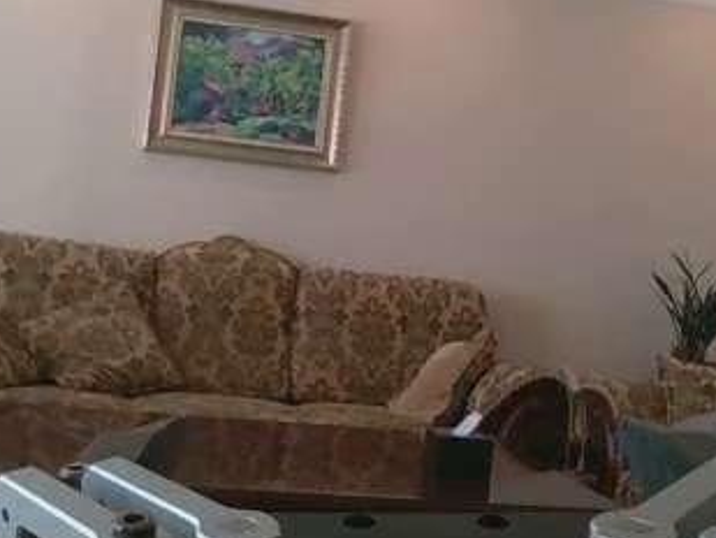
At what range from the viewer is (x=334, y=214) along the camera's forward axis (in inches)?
149.90

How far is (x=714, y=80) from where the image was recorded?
13.414 feet

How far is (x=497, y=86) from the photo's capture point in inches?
154.39

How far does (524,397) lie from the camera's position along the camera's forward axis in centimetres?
294.6

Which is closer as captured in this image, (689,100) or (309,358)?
(309,358)

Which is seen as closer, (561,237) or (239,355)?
(239,355)

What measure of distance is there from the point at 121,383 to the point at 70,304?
400 millimetres

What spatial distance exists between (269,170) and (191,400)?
1088 mm

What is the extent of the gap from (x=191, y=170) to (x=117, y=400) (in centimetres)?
108.7

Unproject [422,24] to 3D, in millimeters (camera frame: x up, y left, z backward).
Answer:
(1058, -279, -3872)

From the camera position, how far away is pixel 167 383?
3232mm

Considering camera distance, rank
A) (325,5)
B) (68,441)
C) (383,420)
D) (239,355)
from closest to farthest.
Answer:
(68,441) < (383,420) < (239,355) < (325,5)

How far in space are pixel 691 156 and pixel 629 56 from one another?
53.2cm

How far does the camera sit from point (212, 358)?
3376 millimetres

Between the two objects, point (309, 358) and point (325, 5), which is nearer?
point (309, 358)

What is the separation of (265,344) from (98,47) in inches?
55.10

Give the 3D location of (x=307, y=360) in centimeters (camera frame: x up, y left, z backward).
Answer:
(-34.1, 19.2, -343.1)

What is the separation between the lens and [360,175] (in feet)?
12.554

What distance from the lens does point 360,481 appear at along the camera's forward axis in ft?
5.984

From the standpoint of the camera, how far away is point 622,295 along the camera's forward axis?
13.116 feet

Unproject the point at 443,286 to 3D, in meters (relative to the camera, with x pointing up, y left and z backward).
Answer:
(-0.065, -0.336, -3.581)

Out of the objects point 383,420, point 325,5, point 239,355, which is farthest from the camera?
point 325,5

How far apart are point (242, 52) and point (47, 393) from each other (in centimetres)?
162.4
